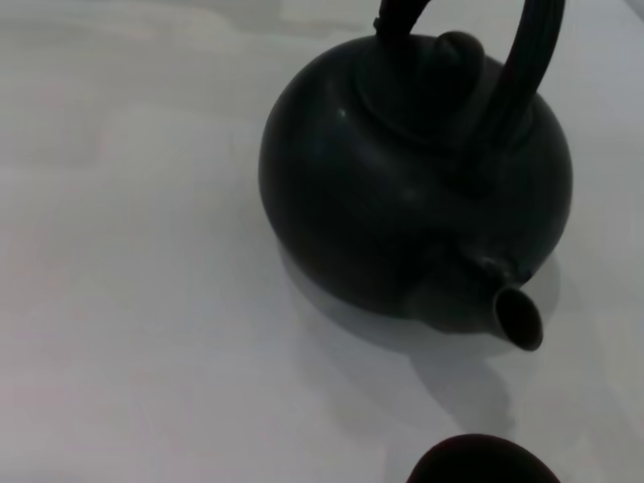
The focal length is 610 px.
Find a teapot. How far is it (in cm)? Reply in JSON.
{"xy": [403, 191], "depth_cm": 20.0}
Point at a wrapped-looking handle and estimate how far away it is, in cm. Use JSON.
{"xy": [528, 46], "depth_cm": 17.2}
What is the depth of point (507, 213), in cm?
20.3
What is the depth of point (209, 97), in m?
0.33
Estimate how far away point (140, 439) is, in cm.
21.0
